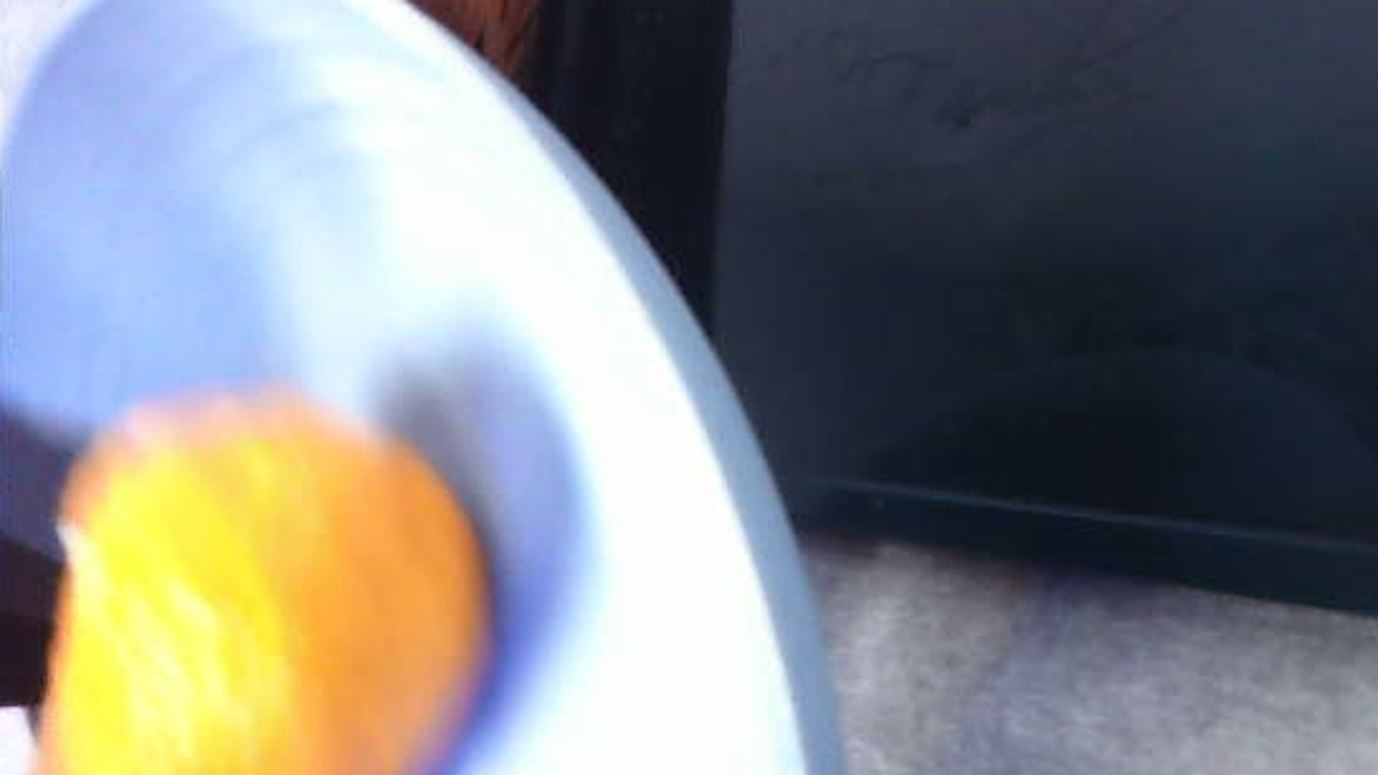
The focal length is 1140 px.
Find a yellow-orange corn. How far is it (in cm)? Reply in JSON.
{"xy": [236, 654], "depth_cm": 14.4}
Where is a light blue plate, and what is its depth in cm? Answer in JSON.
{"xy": [606, 454], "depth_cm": 13.5}
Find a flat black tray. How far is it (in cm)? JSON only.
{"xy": [1136, 274], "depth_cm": 20.7}
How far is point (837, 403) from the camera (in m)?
0.248
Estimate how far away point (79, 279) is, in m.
0.179
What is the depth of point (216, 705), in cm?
14.5
